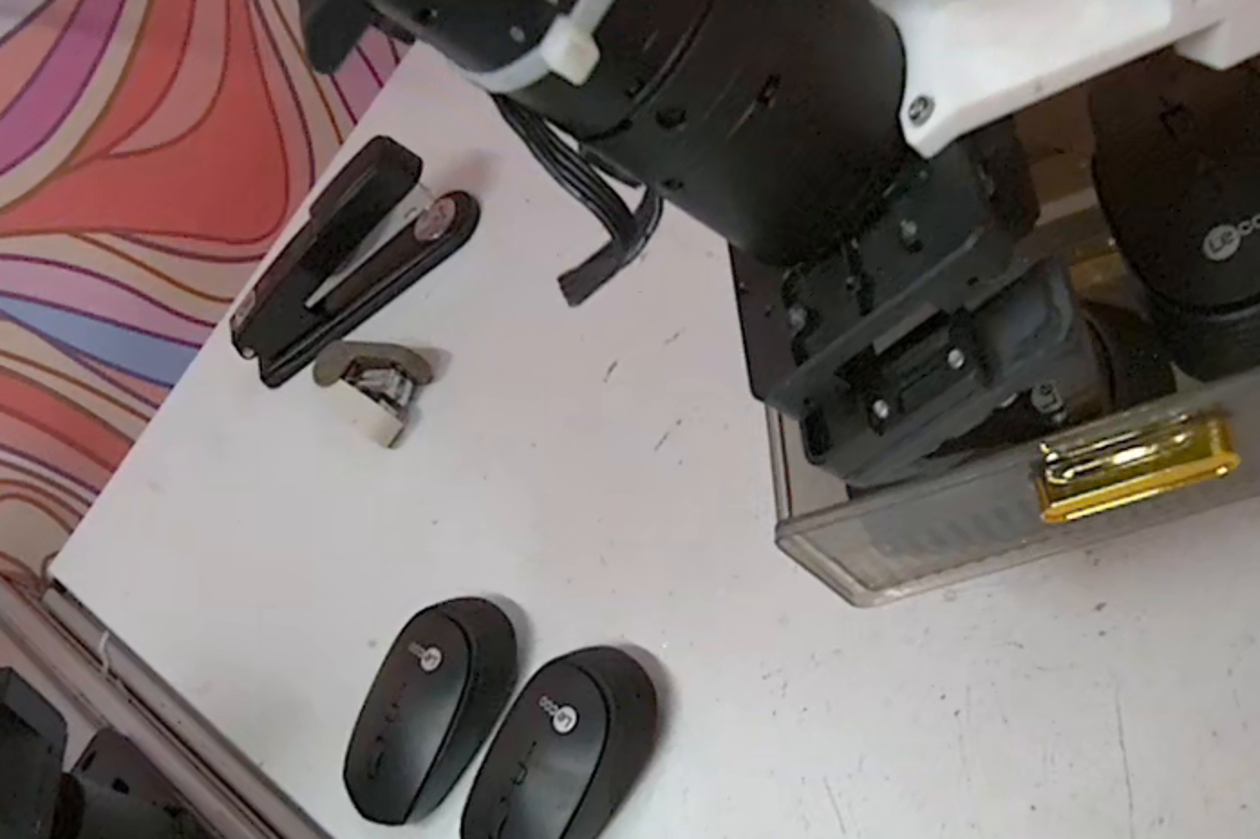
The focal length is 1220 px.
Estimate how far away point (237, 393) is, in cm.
71.4
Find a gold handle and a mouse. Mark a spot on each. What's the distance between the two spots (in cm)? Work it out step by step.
Gold handle: pixel (1105, 472), depth: about 35.0 cm
Mouse: pixel (573, 736), depth: about 46.5 cm
Gap in the image plane: about 19.4 cm
Depth gap = 46.5 - 35.0 = 11.5 cm
Total distance = sqrt(gap in the image plane^2 + depth gap^2) = sqrt(19.4^2 + 11.5^2) = 22.6 cm
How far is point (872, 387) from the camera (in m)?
0.290
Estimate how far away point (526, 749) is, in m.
0.472
